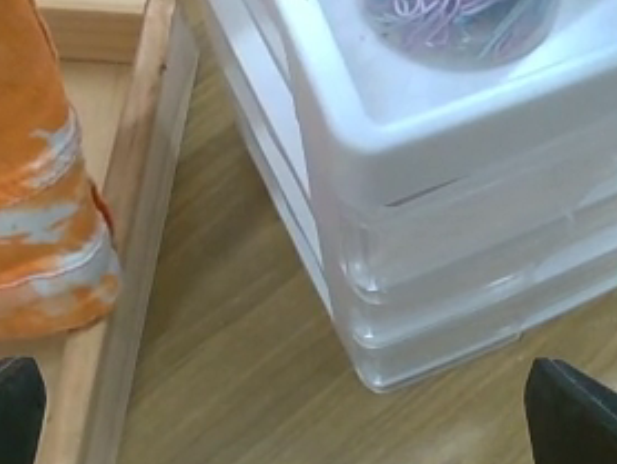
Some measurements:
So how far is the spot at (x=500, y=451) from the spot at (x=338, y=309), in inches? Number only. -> 4.6
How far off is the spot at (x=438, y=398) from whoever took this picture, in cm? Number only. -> 40.7
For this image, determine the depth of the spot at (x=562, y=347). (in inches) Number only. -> 16.2
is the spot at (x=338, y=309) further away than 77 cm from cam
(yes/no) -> No.
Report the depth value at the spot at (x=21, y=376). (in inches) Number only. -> 5.7
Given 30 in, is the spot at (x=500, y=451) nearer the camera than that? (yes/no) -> Yes.
